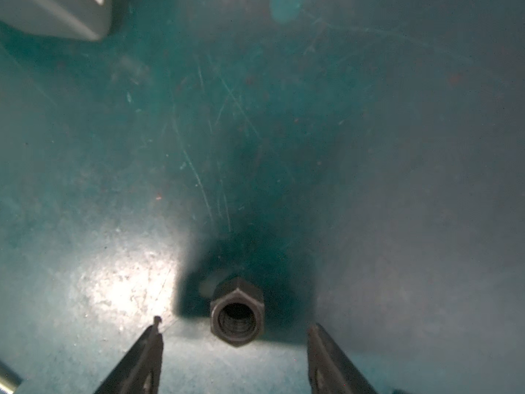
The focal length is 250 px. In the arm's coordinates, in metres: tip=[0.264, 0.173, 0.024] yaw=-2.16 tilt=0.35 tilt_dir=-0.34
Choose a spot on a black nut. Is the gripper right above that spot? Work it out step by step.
Black nut: at (236, 316)
Going straight down, the gripper lands at: (230, 327)
Offset right in the image ≈ 0.002 m
Offset up in the image ≈ 0.002 m
Image right, in the arm's axes = (cos(yaw), sin(yaw)) = (cos(-2.16), sin(-2.16)) = (-0.556, -0.831)
Image up, in the arm's axes = (-sin(yaw), cos(yaw)) = (0.831, -0.556)
Move = offset right × image right + offset up × image up = 0.002 × (-0.556, -0.831) + 0.002 × (0.831, -0.556) = (0.001, -0.003) m
Goal = tip + move = (0.264, 0.173) + (0.001, -0.003) = (0.265, 0.170) m
Distance to move = √(0.001² + (-0.003)²) = 0.003 m
Lined up (within 0.02 m)? 0.003 < 0.02, so yes
